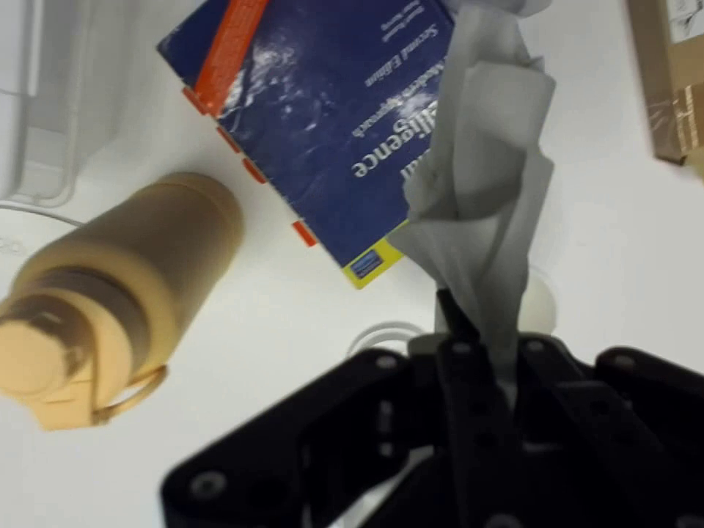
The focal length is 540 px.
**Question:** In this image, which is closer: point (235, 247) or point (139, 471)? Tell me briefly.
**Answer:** Closer: point (235, 247)

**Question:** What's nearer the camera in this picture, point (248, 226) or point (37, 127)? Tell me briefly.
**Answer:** Should be point (37, 127).

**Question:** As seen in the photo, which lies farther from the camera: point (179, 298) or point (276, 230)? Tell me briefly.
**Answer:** My answer is point (276, 230).

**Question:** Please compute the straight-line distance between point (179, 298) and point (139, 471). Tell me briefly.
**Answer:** The distance is about 0.358 metres.

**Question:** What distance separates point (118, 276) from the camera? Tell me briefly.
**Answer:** It's roughly 0.279 metres from the lens.

